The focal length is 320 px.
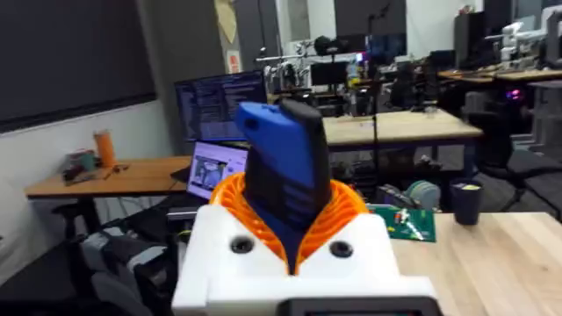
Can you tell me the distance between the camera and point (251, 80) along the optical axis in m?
1.60

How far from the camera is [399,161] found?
2.67 m

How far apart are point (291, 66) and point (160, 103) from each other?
7.832 feet

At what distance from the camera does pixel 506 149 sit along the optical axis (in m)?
2.20

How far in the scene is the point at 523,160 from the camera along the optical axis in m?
2.45

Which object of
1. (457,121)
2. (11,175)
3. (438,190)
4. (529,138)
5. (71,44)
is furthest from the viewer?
(529,138)

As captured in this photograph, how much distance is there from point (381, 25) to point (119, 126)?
4520 mm

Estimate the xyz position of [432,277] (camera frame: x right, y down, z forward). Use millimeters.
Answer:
(292, 247, 635)

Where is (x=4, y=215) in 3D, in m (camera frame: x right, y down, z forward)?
(-1.437, 0.319, 1.646)

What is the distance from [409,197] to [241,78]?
0.98 meters

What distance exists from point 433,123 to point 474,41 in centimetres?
350.2

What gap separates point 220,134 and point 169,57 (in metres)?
1.73

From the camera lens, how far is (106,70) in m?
2.47

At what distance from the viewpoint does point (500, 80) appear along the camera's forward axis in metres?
3.92

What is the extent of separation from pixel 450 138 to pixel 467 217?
163.6 cm

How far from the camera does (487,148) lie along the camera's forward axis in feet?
7.43

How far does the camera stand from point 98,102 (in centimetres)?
238.8

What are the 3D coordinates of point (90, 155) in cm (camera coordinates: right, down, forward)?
(-121.2, 1.4, 199.6)

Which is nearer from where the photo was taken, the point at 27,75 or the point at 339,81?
the point at 27,75

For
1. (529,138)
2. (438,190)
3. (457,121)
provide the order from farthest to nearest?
(529,138)
(457,121)
(438,190)

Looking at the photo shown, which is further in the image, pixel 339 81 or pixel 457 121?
pixel 339 81

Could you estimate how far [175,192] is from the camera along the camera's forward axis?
4.941ft

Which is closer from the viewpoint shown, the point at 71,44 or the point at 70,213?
the point at 70,213
